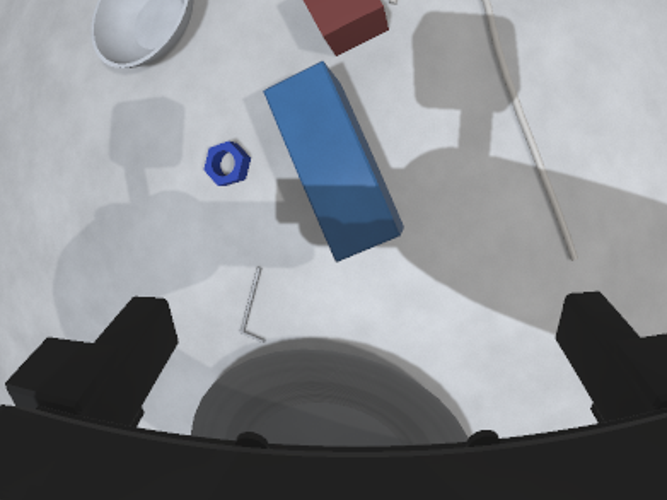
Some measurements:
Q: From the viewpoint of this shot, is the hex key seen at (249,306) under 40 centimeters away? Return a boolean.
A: True
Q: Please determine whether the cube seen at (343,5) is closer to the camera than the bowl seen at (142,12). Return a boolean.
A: True
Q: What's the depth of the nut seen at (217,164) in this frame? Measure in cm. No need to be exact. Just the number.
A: 27
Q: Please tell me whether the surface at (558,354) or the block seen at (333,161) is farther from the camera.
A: surface at (558,354)
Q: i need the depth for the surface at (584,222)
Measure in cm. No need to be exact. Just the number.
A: 23
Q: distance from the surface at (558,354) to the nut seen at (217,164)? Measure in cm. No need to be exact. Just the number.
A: 26
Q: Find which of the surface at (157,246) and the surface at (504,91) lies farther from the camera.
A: surface at (157,246)
